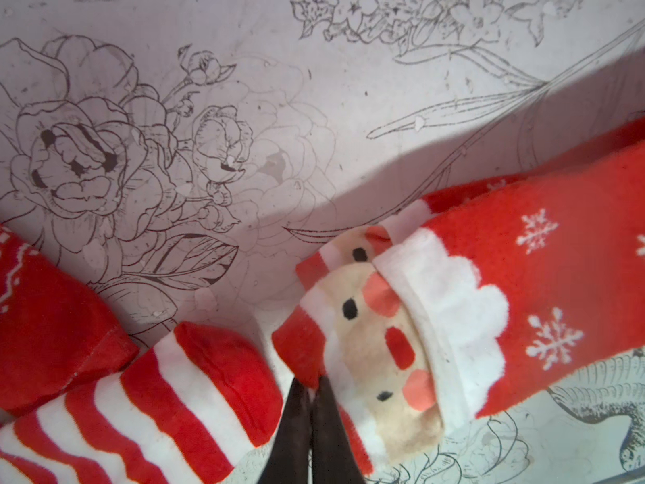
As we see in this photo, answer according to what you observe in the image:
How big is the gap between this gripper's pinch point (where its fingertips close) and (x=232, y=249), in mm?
71

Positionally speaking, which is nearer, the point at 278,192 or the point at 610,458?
the point at 278,192

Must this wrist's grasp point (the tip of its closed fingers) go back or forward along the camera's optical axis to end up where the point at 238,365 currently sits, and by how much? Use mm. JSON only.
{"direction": "forward", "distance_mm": 33}

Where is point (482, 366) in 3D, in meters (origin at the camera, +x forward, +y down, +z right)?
(0.108, 0.045, 0.062)

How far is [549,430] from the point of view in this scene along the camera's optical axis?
6.30 inches

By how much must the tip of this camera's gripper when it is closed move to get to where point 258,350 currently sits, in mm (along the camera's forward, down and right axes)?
(46, 5, -30)

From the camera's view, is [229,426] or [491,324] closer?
[491,324]

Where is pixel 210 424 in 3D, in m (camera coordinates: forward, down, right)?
(0.130, 0.082, -0.054)

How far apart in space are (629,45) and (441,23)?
8.5 centimetres

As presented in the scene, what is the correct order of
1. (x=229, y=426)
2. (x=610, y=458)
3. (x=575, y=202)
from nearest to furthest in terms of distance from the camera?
(x=575, y=202) → (x=229, y=426) → (x=610, y=458)

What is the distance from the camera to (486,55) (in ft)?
0.401

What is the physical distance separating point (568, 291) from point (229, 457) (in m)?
0.168

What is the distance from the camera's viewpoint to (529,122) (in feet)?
0.422

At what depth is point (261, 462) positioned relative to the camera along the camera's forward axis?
0.155 metres

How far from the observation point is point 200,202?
127mm

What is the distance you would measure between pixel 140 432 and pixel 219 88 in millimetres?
153

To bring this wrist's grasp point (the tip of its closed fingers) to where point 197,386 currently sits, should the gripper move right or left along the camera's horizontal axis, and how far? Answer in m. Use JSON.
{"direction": "left", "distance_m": 0.054}

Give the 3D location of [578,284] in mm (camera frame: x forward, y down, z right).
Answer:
(108, 15, 98)

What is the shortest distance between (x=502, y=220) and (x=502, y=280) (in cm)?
2.1

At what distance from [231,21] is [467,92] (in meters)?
0.109

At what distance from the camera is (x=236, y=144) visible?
0.405ft

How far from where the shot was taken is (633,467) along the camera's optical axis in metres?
0.167

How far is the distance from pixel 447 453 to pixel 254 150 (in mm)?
188

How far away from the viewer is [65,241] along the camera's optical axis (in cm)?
12.7

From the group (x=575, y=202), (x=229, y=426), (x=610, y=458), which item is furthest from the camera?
(x=610, y=458)

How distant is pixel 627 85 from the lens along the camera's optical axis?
128 mm
